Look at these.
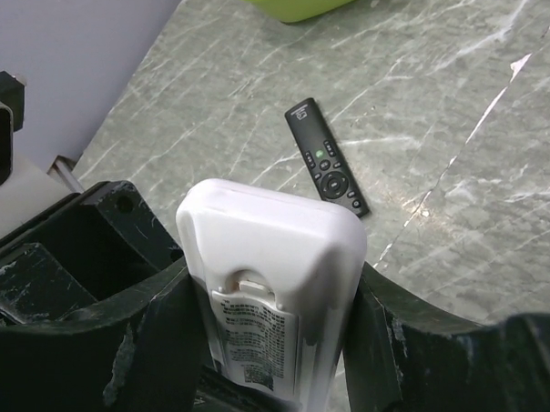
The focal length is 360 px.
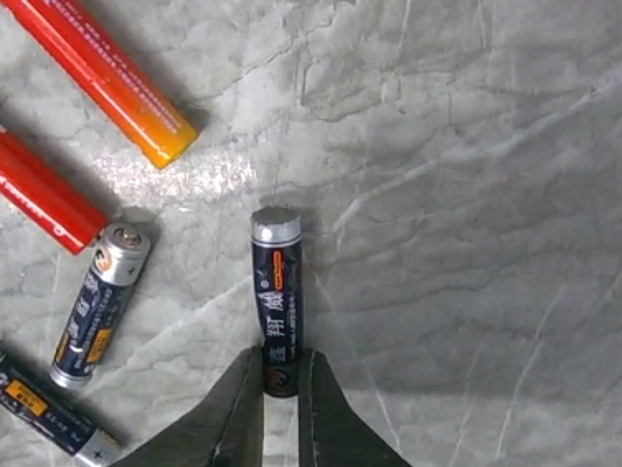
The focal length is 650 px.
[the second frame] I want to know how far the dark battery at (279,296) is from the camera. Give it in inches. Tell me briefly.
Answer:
5.3 inches.
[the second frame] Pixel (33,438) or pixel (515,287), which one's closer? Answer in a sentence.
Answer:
Pixel (515,287) is closer to the camera.
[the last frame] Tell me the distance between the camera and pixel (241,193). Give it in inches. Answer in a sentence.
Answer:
The depth is 5.2 inches.
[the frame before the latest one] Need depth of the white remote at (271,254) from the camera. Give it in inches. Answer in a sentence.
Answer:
The camera is 3.6 inches from the white remote at (271,254).
